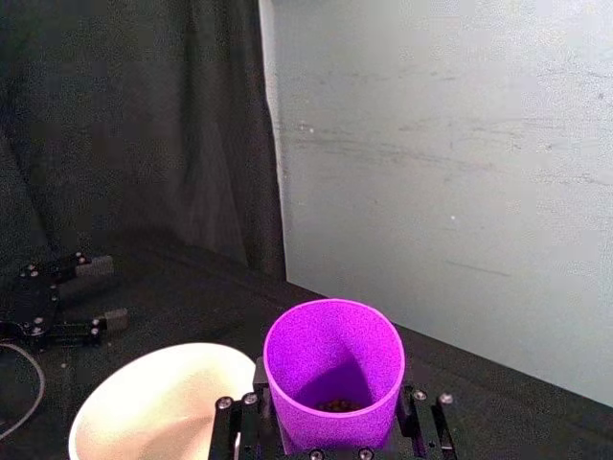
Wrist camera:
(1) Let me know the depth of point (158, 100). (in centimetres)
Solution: 77.4
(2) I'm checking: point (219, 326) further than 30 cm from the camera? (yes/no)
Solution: yes
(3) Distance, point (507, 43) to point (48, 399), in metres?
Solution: 0.743
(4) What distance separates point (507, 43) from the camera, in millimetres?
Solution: 548
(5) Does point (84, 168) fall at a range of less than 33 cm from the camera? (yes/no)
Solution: no
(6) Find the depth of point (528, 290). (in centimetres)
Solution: 64.0
